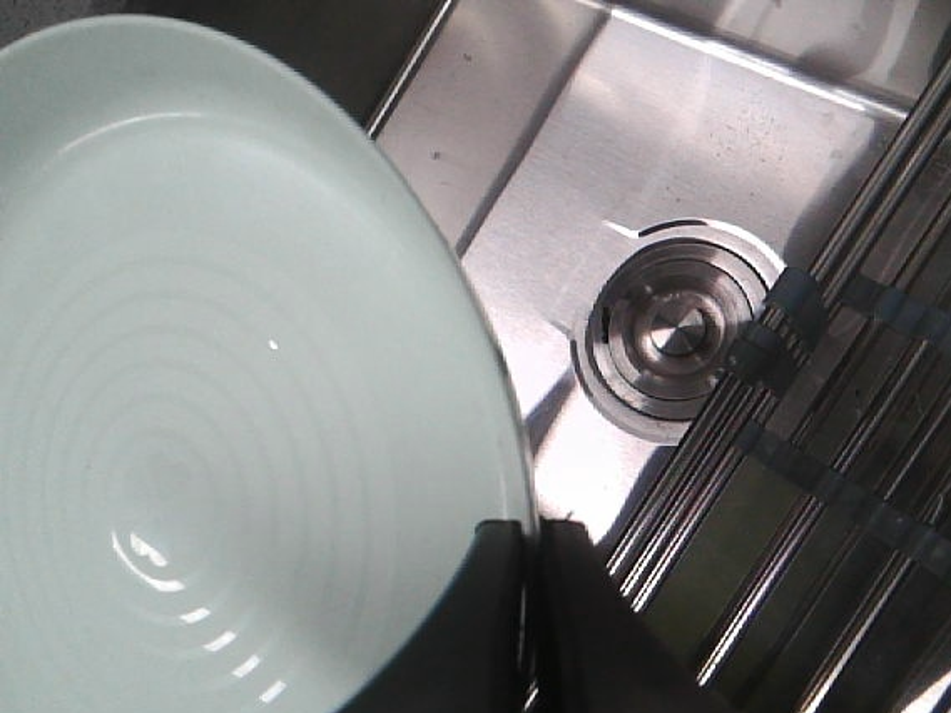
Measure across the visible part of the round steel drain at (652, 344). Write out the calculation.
Real size ≈ 13.6 cm
Edge pixels: (611, 417), (723, 224)
Size in the image = sqrt((723 - 611)^2 + (417 - 224)^2) = 223 px
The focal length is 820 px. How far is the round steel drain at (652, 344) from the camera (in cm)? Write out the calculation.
Depth = focal length * real size / size in the image = 820 * 13.6 / 223 = 50.0 cm
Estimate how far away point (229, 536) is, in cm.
16.1
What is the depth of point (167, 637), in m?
0.166
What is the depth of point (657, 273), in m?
0.512
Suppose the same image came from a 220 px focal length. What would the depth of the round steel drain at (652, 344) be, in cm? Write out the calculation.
Depth = focal length * real size / size in the image = 220 * 13.6 / 223 = 13.4 cm
